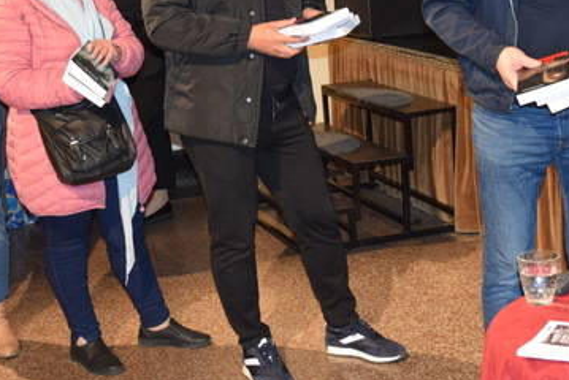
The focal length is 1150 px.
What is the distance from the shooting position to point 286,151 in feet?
10.4

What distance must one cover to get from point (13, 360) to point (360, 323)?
115 centimetres

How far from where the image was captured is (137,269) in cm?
363

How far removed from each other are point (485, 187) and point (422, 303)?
1.24m

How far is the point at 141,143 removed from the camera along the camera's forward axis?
3.48 meters

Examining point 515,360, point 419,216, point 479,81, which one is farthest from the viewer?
point 419,216

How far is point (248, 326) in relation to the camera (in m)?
3.34

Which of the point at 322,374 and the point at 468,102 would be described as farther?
the point at 468,102

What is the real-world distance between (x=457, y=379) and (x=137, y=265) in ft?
3.44

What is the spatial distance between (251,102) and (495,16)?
0.69m

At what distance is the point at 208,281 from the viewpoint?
4419mm

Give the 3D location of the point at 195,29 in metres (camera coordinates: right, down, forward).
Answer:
(-0.23, -0.41, 2.94)

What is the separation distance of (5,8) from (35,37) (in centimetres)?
11

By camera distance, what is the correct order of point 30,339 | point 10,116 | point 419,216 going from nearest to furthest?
point 10,116 < point 30,339 < point 419,216

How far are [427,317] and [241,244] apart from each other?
0.90m

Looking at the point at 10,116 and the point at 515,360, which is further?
the point at 10,116

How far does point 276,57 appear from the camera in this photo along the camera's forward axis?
3.08m

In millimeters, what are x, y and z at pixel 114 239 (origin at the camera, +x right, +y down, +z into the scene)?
(-507, 148, 3488)

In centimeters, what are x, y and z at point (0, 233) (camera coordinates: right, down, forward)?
(-90, 14, 371)

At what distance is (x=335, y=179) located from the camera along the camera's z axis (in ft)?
17.5

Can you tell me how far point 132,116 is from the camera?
343cm

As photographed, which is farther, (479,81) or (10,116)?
(10,116)

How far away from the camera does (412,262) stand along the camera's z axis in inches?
174
